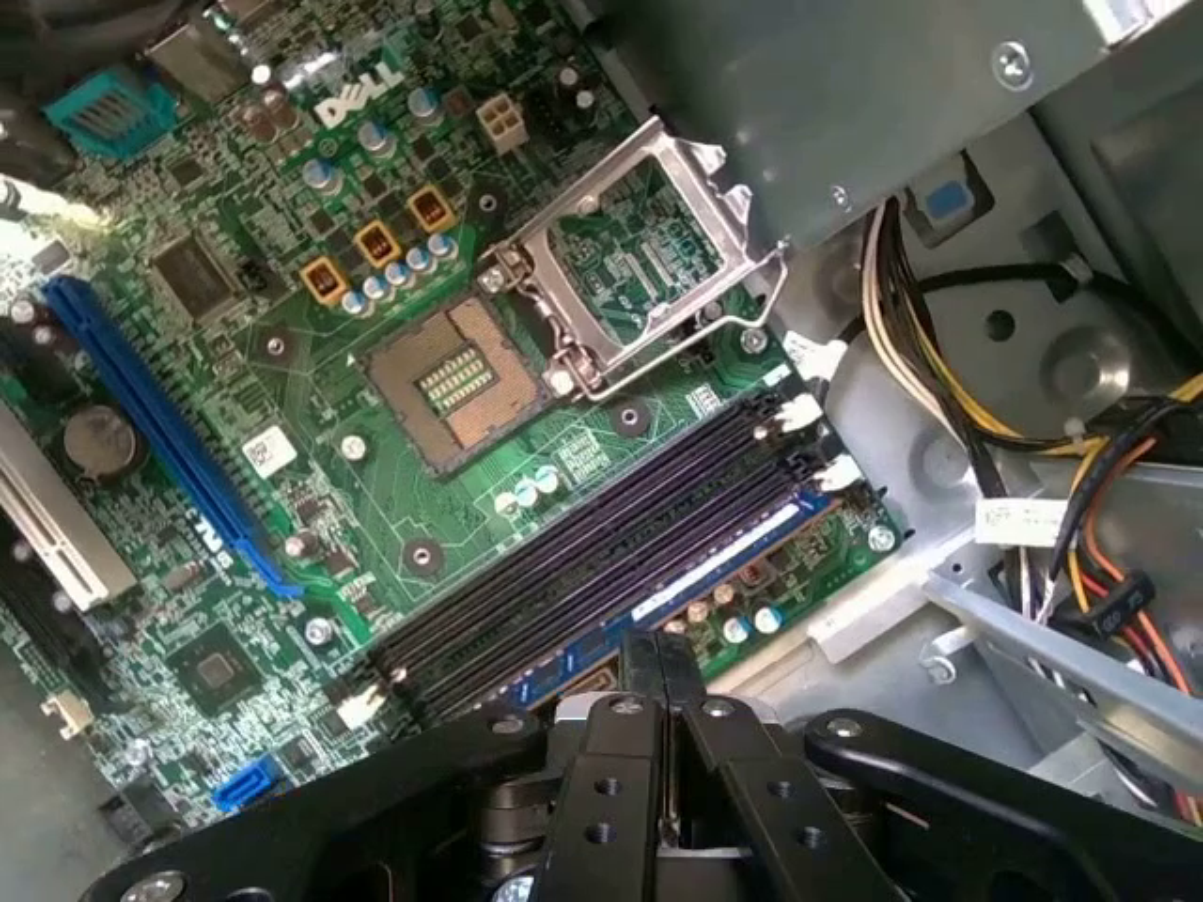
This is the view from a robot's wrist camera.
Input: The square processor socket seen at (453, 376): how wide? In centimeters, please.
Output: 4.0 cm
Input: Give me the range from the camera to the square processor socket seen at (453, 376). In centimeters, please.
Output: 21.9 cm
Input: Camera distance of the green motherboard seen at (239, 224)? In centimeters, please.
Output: 21.5 cm
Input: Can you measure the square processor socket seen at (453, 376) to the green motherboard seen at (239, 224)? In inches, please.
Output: 3.0 in
